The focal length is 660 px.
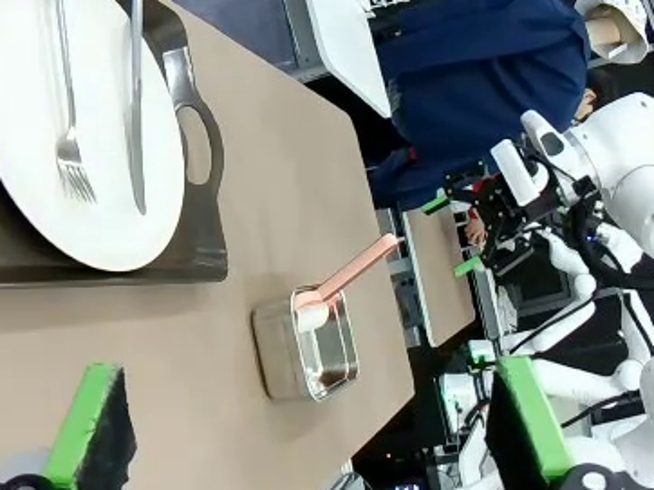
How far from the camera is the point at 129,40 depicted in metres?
0.552

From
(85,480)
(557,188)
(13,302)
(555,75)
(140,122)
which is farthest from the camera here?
(555,75)

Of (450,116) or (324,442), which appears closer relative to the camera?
(324,442)

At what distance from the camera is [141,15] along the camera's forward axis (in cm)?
55.4

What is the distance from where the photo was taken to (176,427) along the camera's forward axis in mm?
535

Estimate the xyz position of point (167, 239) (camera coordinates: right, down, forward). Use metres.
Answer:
(-0.135, -0.004, 0.546)

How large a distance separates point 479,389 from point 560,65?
1.219m

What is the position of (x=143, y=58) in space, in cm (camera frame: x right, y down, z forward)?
(-16.8, -16.9, 56.9)

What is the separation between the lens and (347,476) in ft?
3.948

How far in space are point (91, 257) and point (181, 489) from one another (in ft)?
0.704

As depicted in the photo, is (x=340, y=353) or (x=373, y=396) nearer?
(x=340, y=353)

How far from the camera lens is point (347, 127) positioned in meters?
1.295

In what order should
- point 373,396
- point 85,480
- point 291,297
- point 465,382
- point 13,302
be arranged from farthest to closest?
point 465,382, point 373,396, point 291,297, point 13,302, point 85,480

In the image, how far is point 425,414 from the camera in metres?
2.134

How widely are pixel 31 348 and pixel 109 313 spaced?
92 mm

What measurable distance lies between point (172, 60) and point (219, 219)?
6.65 inches

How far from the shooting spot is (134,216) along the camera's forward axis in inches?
20.51

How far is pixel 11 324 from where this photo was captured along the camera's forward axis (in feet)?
1.283

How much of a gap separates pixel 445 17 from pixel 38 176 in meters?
1.714

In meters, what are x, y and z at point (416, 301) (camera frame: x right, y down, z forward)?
(0.299, 0.189, 2.183)

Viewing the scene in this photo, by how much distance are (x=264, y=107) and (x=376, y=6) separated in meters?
1.285

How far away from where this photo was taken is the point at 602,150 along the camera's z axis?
0.767m

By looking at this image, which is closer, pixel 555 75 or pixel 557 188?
pixel 557 188
